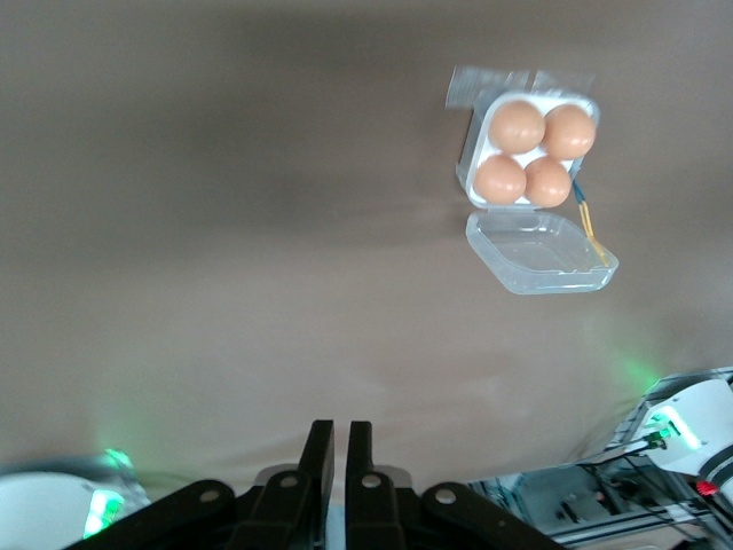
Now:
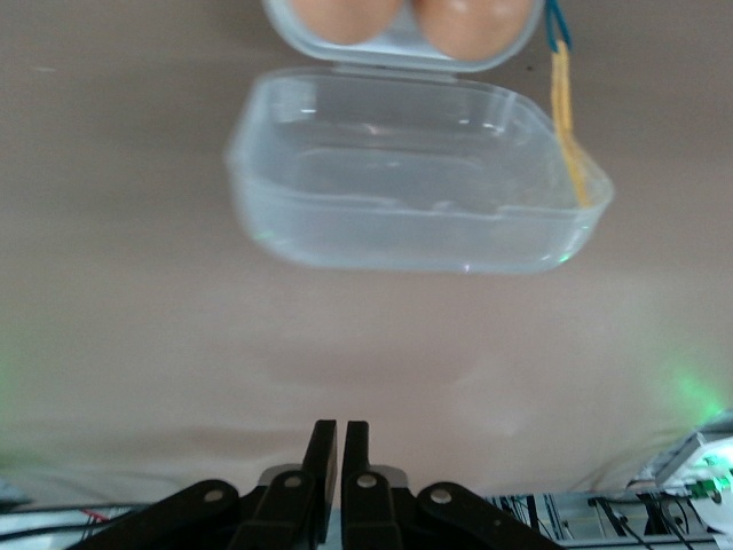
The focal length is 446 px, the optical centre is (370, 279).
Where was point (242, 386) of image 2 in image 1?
[365, 391]
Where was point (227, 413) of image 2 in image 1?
[347, 415]
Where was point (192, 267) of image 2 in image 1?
[366, 310]
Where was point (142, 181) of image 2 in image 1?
[359, 263]
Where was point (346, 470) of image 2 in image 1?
on the gripper
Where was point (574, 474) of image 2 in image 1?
[566, 447]
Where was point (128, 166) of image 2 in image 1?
[356, 255]
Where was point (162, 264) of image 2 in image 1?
[350, 309]
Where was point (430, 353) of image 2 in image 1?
[486, 355]
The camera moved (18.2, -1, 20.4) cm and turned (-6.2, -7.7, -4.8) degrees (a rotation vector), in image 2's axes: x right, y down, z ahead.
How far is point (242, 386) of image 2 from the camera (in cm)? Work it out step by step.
Same point in image 1: (365, 391)
Lens distortion: small
Without the rotation = (365, 391) rotated by (6.2, 7.7, 4.8) degrees = (417, 343)
Disparity in x = 417 − 242 = 175 px
Pixels from centre = 417 − 370 = 47 px
Depth = (focal length × move right − pixels from centre × move ahead) / disparity = (446 × 18.2 − 47 × 20.4) / 175 = (8117.2 − 958.8) / 175 = 7158.4 / 175 = 40.9 cm
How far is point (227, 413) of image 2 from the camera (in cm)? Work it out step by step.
Same point in image 1: (347, 415)
Lens distortion: small
Without the rotation = (347, 415) rotated by (6.2, 7.7, 4.8) degrees = (398, 364)
Disparity in x = 398 − 227 = 171 px
Pixels from centre = 398 − 370 = 28 px
Depth = (focal length × move right − pixels from centre × move ahead) / disparity = (446 × 18.2 − 28 × 20.4) / 171 = (8117.2 − 571.2) / 171 = 7546 / 171 = 44.1 cm
